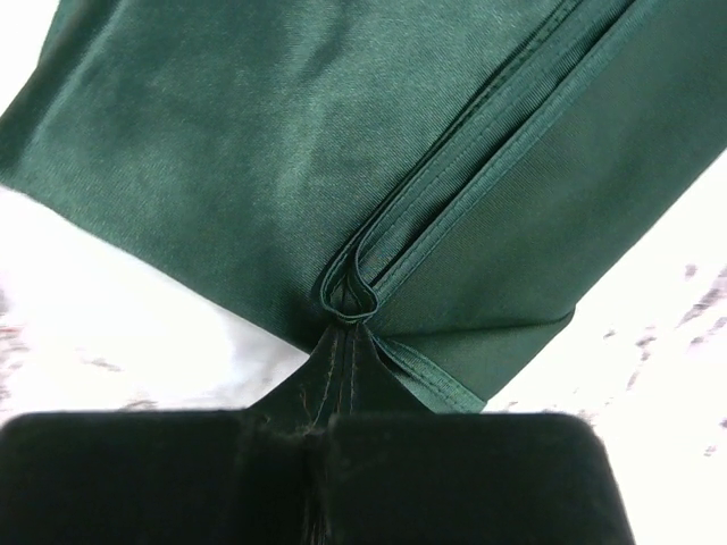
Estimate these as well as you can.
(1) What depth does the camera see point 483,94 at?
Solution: 137 mm
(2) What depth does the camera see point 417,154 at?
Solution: 139 mm
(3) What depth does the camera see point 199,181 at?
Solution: 125 mm
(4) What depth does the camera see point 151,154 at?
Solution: 120 mm
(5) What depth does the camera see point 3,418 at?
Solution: 138 mm
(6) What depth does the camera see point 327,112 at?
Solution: 127 mm
